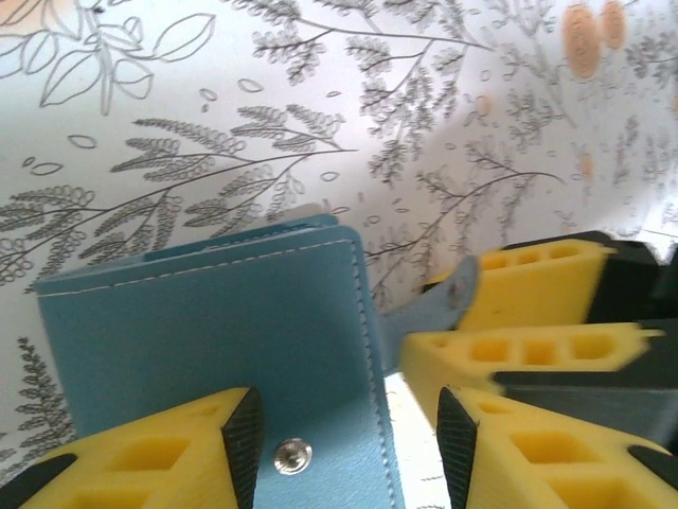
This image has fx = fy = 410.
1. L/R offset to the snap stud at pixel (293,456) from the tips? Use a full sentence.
Taken left-right from the claw, the snap stud at pixel (293,456) is located 14 mm to the left.
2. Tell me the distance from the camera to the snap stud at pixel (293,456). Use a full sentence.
Looking through the camera, the snap stud at pixel (293,456) is about 104 mm away.
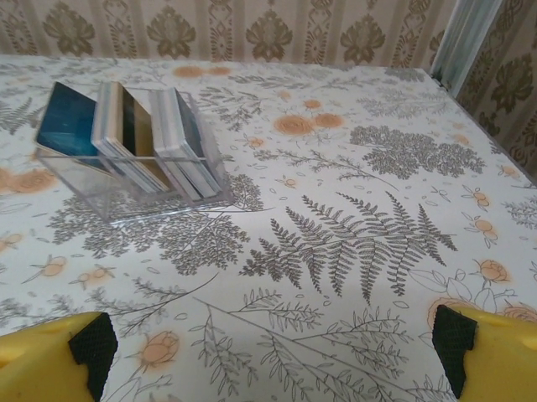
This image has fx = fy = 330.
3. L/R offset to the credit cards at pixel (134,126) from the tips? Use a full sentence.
Taken left-right from the claw, the credit cards at pixel (134,126) are located 99 mm to the left.
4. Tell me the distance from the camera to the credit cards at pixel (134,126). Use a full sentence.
Looking through the camera, the credit cards at pixel (134,126) are about 237 mm away.
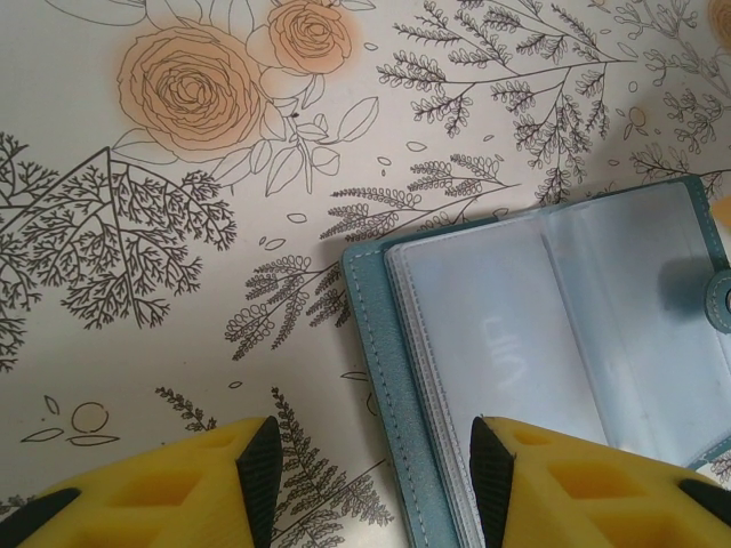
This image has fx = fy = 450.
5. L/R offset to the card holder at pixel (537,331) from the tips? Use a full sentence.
Taken left-right from the claw, the card holder at pixel (537,331) is located 50 mm to the right.
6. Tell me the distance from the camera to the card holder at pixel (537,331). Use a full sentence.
Looking through the camera, the card holder at pixel (537,331) is about 137 mm away.
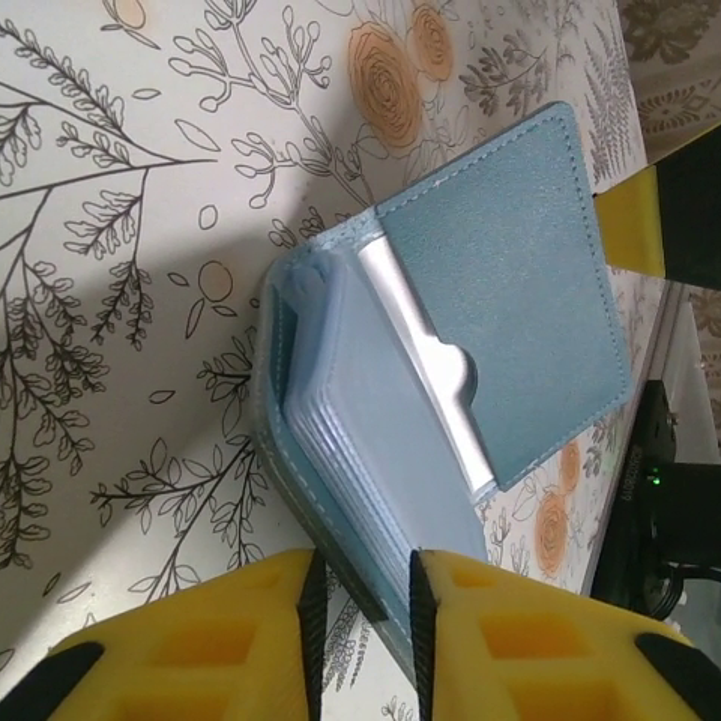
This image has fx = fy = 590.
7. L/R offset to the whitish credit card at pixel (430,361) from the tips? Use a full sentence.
Taken left-right from the claw, the whitish credit card at pixel (430,361) is located 17 mm to the right.
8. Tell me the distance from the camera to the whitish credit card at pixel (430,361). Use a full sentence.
Looking through the camera, the whitish credit card at pixel (430,361) is about 158 mm away.
